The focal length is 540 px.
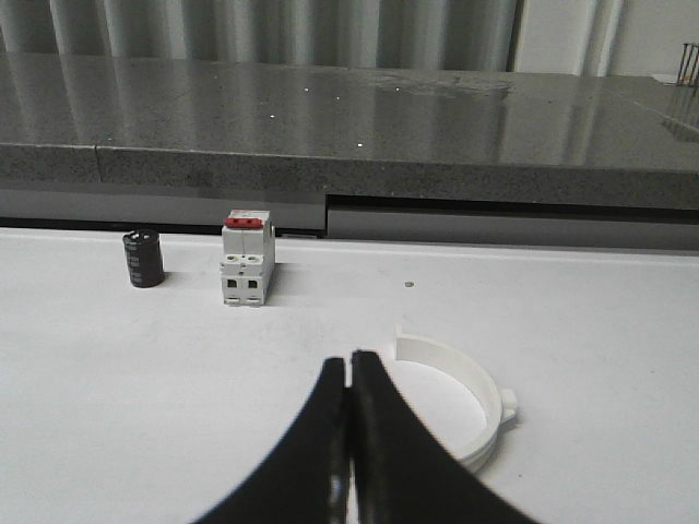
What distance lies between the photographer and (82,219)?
1.933ft

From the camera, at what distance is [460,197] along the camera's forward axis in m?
0.552

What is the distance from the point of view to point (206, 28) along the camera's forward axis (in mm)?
1031

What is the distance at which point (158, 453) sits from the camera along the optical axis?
326 mm

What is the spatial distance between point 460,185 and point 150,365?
0.334 m

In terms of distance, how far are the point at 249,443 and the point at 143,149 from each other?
13.17 inches

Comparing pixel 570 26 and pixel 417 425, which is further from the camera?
pixel 570 26

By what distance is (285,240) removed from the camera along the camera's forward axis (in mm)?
589

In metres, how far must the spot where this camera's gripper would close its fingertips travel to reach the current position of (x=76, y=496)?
0.257

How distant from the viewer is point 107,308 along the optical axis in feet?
1.523

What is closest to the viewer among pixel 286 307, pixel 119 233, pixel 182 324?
pixel 182 324

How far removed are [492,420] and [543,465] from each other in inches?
1.53

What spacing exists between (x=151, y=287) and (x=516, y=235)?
0.382 meters

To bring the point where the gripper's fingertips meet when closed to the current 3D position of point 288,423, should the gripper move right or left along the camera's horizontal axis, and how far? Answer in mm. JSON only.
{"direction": "left", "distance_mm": 40}

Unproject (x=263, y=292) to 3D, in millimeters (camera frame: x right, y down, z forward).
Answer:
(-72, 37, 471)

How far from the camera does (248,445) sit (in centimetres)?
33.4

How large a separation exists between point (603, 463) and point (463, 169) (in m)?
0.297

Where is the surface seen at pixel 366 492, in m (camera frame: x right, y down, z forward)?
(0.003, 0.038, 0.085)

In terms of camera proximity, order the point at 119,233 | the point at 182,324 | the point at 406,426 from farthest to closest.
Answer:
the point at 119,233, the point at 182,324, the point at 406,426

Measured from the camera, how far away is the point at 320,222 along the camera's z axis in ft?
1.925

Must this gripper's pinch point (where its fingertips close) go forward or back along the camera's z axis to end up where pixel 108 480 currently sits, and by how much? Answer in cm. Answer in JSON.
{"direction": "forward", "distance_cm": 19.1}

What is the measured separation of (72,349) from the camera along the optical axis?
41.3 cm

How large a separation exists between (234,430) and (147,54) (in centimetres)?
92.6

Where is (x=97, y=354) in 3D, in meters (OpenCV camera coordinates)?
(-0.187, 0.079, 0.408)

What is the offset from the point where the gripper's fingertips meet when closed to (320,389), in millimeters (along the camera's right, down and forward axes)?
(-8, -7, -20)

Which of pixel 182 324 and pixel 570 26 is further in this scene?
pixel 570 26

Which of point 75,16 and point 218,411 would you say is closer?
point 218,411
